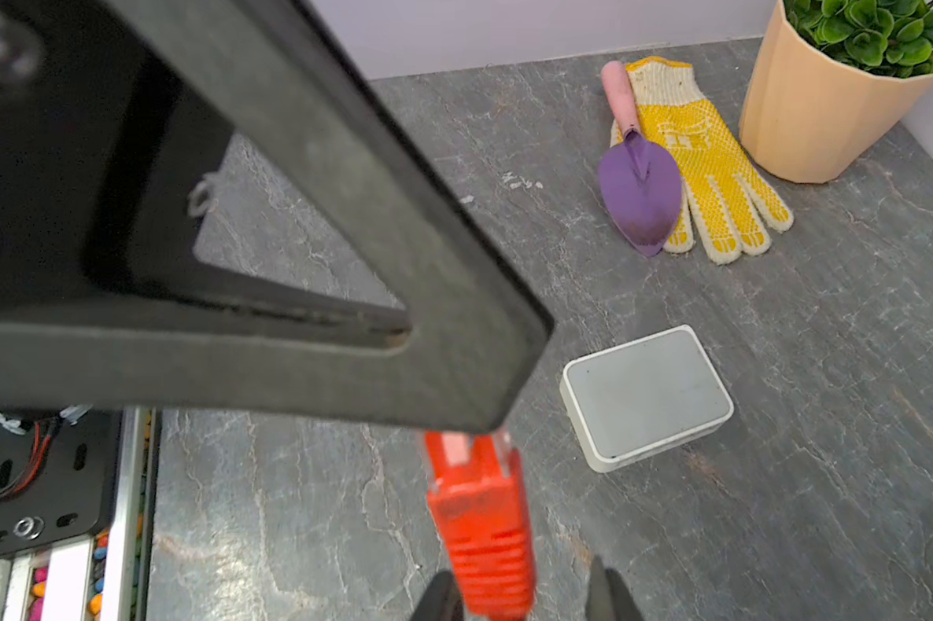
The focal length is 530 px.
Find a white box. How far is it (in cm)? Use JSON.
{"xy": [648, 395], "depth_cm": 35.9}
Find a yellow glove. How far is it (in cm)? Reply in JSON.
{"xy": [709, 172], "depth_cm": 49.0}
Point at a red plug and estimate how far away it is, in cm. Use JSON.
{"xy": [481, 530], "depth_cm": 7.6}
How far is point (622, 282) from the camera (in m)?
0.430
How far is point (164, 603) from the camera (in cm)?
29.5
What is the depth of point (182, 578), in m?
0.302
